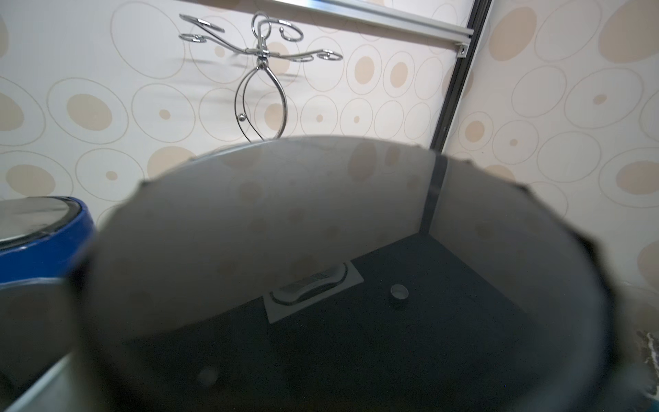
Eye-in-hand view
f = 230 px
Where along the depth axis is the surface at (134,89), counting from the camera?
It's roughly 41.6 centimetres from the lens.
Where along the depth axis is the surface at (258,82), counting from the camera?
It's roughly 49.6 centimetres from the lens.
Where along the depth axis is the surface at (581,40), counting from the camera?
It's roughly 46.4 centimetres from the lens.
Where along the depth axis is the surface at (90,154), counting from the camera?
It's roughly 42.9 centimetres from the lens.
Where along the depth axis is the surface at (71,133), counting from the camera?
It's roughly 40.6 centimetres from the lens.
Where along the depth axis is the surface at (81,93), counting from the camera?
It's roughly 39.0 centimetres from the lens.
